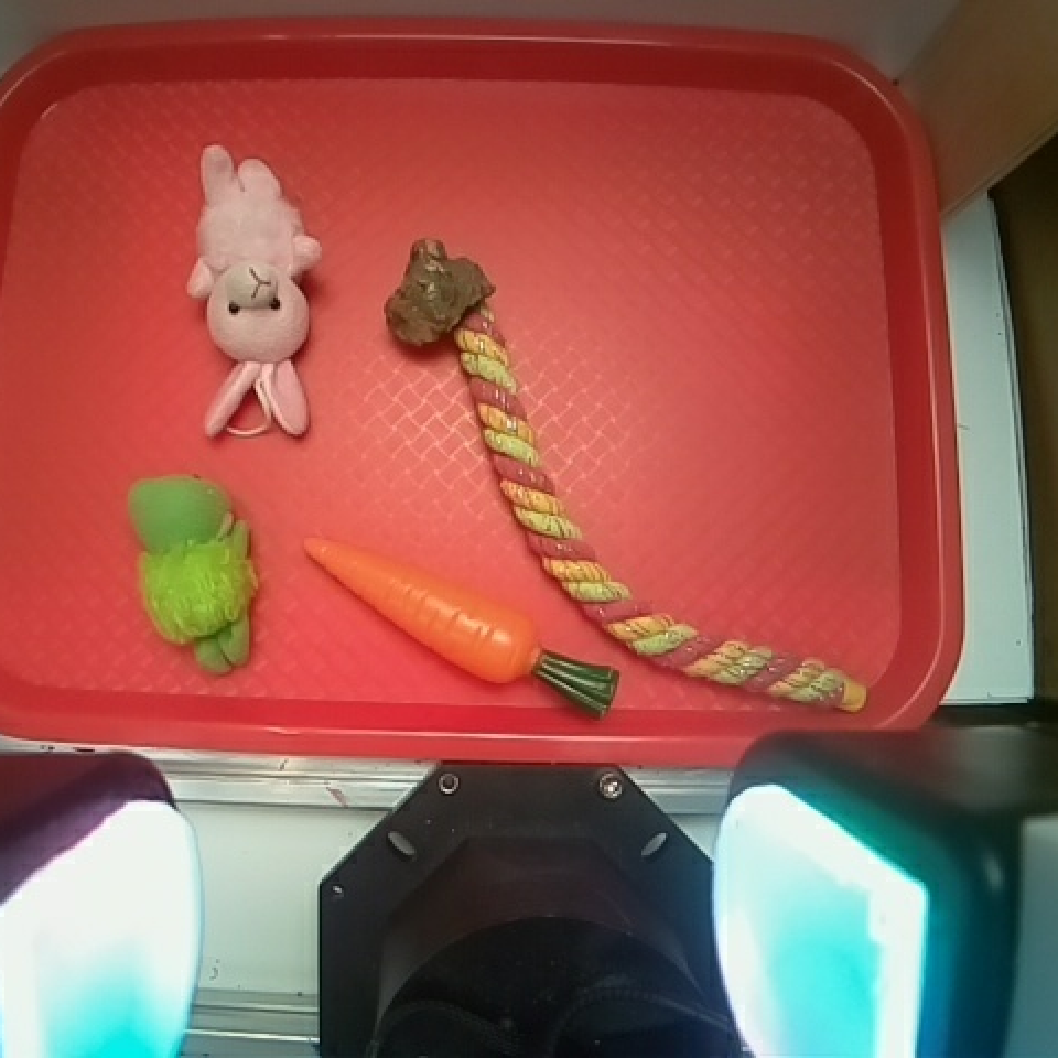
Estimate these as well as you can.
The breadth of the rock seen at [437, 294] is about 4.0 cm.
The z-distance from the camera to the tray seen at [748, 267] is 31.5 cm.
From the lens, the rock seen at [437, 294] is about 28.4 cm away.
